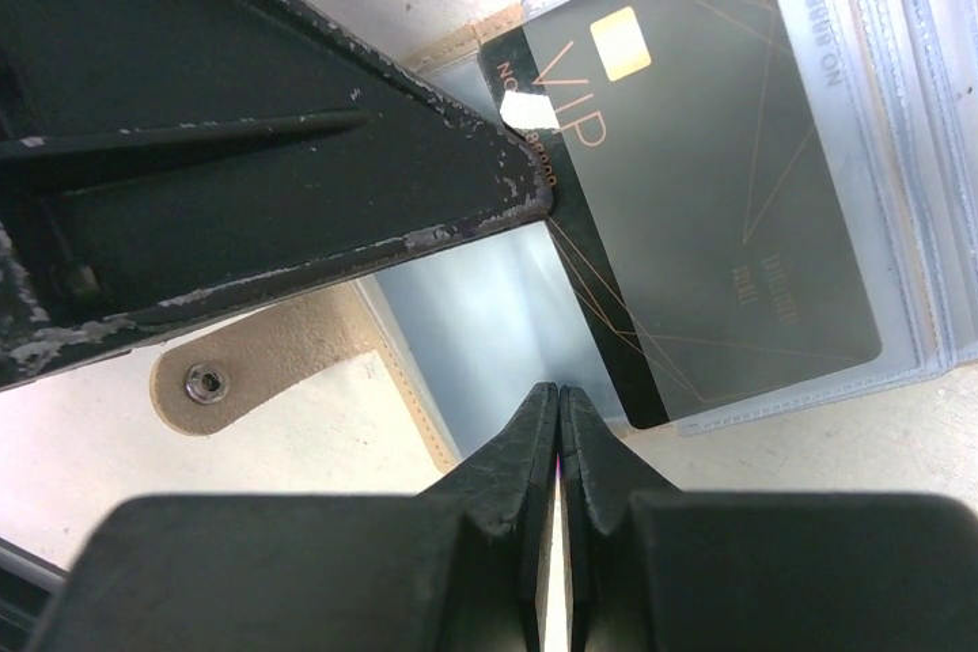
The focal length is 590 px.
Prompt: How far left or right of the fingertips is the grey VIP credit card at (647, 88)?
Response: right by 0.7 inches

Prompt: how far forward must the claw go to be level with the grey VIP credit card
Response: 1.1 inches

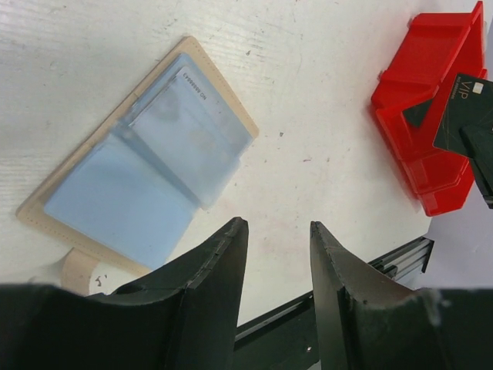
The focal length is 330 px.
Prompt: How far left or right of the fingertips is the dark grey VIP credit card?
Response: right by 8.2 inches

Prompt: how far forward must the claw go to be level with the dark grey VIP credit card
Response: 9.1 inches

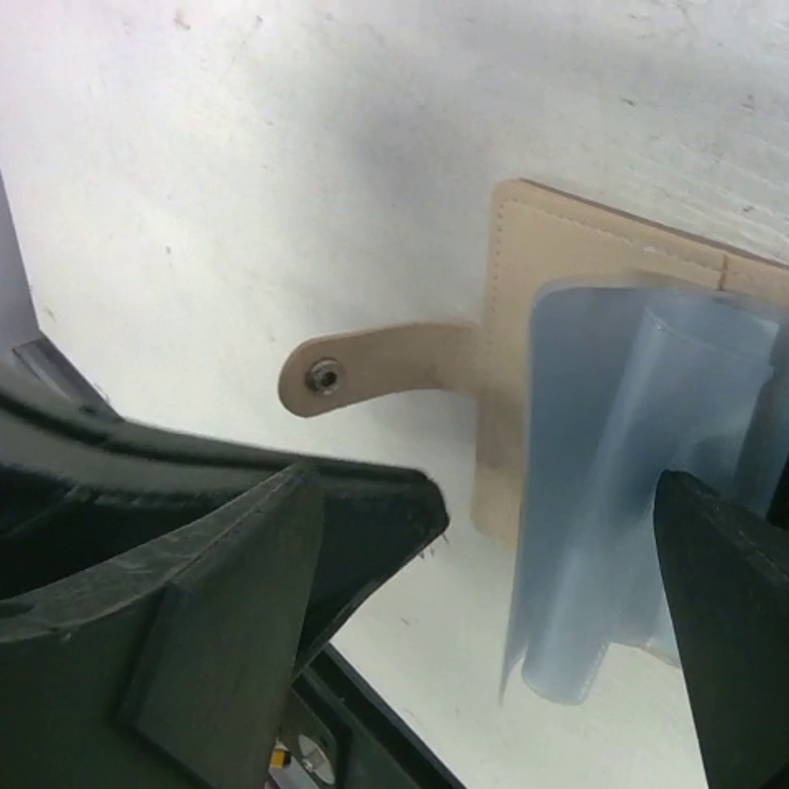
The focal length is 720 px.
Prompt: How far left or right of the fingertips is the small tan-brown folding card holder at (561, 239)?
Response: right by 0.7 inches

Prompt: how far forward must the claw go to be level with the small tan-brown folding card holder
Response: 1.8 inches

